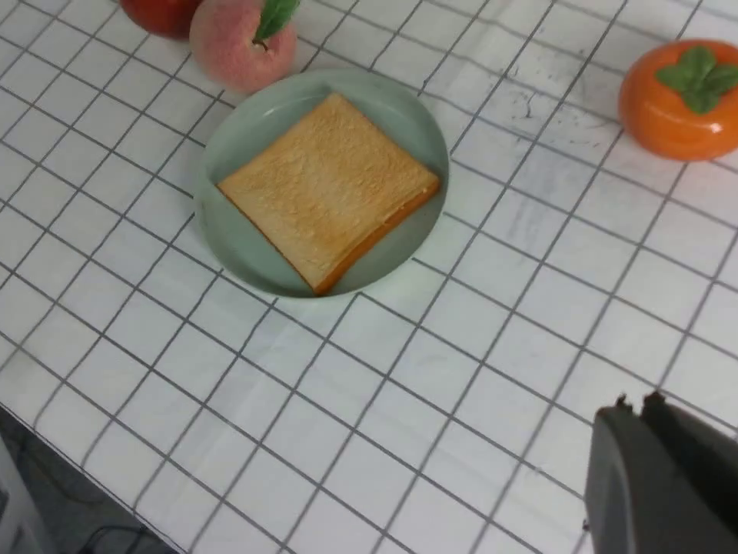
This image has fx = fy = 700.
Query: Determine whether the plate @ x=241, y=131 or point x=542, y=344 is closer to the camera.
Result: point x=542, y=344
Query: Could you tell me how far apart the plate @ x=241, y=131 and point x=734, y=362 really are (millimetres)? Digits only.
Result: 374
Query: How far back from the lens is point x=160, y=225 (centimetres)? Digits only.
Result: 53.3
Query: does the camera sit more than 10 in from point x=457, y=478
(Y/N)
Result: Y
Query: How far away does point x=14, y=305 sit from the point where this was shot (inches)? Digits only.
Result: 20.8
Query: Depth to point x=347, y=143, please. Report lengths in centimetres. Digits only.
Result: 47.4
